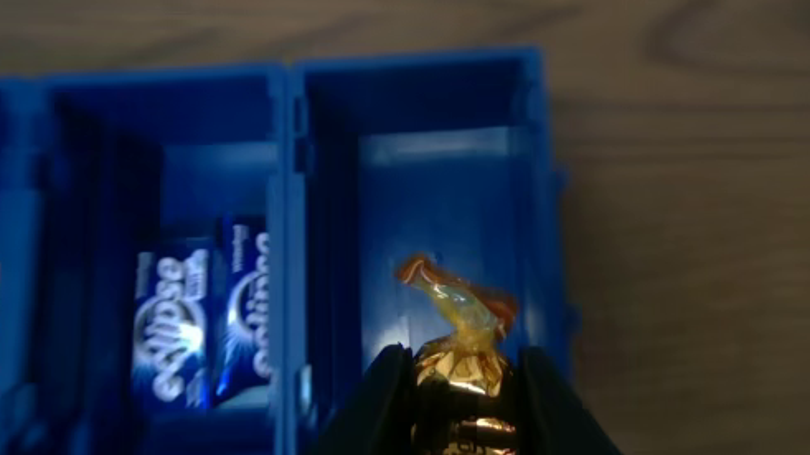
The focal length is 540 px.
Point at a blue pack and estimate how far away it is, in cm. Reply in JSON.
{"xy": [170, 318], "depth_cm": 23.7}
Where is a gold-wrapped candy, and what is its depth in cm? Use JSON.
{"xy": [464, 432], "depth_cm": 8.0}
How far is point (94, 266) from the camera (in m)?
0.220
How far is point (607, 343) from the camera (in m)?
0.266
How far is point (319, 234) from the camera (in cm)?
20.5
